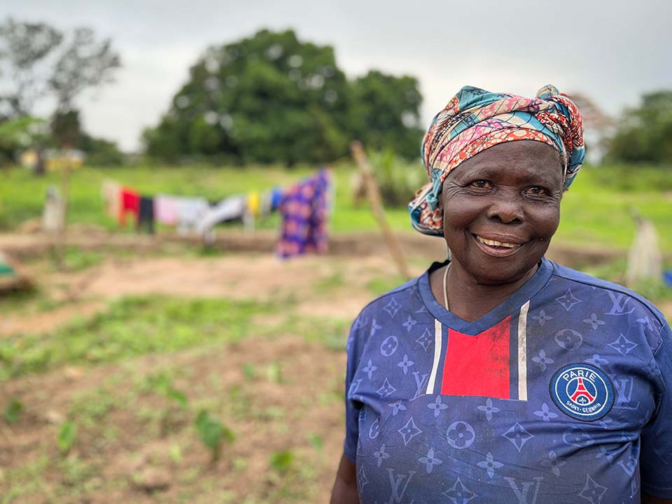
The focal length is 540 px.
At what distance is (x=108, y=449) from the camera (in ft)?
11.0

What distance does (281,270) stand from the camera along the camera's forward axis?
8.93 metres

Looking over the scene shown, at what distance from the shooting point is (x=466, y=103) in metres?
1.14

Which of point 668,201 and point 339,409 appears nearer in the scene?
point 339,409

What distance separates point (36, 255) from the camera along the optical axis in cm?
975

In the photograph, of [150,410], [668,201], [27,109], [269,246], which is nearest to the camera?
[150,410]

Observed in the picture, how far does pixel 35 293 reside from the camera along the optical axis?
7090 mm

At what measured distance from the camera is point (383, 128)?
3173cm

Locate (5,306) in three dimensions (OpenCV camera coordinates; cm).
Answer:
(-401, 66, 660)

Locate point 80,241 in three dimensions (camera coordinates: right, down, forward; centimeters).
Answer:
(-491, -21, 1044)

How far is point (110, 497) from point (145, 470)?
0.22 meters

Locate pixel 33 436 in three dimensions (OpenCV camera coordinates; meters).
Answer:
(-1.94, 1.18, 3.49)

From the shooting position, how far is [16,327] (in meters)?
5.81

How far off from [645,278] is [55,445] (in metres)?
6.30

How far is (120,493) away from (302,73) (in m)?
26.8

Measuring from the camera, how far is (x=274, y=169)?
74.8 ft

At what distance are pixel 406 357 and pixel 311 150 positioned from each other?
25.5m

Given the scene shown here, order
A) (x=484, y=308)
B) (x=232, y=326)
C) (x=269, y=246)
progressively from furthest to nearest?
(x=269, y=246), (x=232, y=326), (x=484, y=308)

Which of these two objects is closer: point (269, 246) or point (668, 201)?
point (269, 246)

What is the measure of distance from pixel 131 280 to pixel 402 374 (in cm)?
770

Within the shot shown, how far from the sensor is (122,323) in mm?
5891

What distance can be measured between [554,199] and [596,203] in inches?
596

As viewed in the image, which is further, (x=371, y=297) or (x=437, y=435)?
(x=371, y=297)
